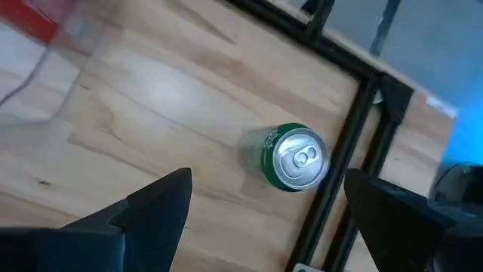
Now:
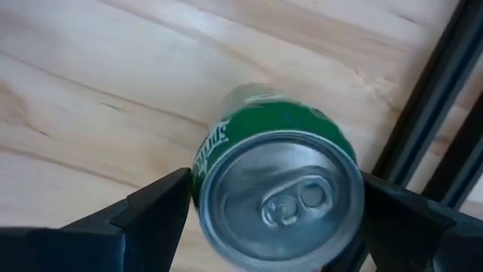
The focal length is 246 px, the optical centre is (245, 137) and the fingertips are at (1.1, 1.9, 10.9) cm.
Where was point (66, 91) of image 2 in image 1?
[144, 114]
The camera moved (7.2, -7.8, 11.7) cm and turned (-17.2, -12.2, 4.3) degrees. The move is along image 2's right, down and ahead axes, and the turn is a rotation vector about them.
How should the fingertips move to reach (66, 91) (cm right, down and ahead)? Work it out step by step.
Match in image 1: (144, 114)
Lens distortion: small
Without the rotation = (144, 114) rotated by (17.2, 12.2, -4.3) degrees = (192, 45)
Parallax in x = 192 − 66 = 126 px
Pixels from centre = 192 − 245 = -53 px
Depth = (focal length × move right − pixels from centre × move ahead) ÷ parallax = (246 × 7.2 − (-53) × 11.7) ÷ 126 = (1771.2 − (-620.1)) ÷ 126 = 2391.3 ÷ 126 = 19.0 cm
Right of the camera ≈ -14.0 cm
Down from the camera ≈ -3.6 cm
Offset = (right, down, depth) − fingertips = (-14.0, -3.6, 19.0) − (1.1, 1.9, 10.9) = (-15.1, -5.5, 8.1) cm
Between the fingers? no
